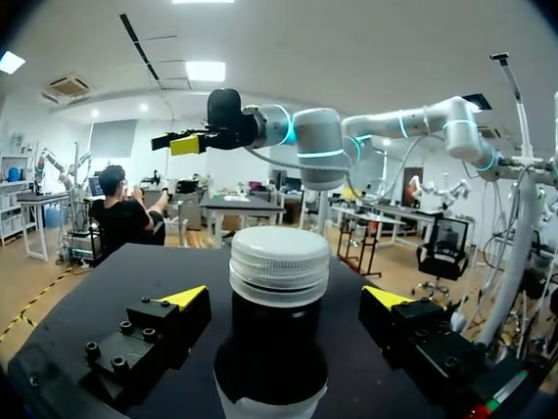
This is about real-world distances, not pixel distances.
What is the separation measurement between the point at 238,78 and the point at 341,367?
279.2cm

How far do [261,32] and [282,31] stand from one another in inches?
7.22

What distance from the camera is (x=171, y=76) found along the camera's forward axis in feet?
6.599

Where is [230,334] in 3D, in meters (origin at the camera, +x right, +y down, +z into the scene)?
(-0.076, 0.195, 0.276)

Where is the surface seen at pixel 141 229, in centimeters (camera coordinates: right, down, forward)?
(-89.3, 12.9, 113.2)

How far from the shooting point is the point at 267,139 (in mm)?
396

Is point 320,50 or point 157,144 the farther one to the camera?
point 320,50

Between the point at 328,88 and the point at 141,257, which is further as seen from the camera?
the point at 328,88

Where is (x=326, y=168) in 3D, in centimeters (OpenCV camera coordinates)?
(9.2, -7.9, 39.0)

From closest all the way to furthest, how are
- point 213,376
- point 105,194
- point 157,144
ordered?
1. point 213,376
2. point 157,144
3. point 105,194

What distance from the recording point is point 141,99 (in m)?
2.374

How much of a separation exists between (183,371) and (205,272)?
30.1 cm

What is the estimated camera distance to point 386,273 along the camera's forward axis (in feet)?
8.372

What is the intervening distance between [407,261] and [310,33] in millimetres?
3563

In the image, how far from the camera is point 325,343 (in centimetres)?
27.0

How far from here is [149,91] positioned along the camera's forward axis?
225.6 cm

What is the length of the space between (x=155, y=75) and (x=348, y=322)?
303.5cm

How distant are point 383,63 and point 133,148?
14.161 ft

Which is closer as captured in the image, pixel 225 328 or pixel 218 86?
pixel 225 328

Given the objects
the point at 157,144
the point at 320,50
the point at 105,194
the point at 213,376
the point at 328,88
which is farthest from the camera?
the point at 328,88

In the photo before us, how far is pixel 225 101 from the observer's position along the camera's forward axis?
0.308 m

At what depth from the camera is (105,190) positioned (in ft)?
3.232

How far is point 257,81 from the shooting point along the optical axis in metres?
2.288
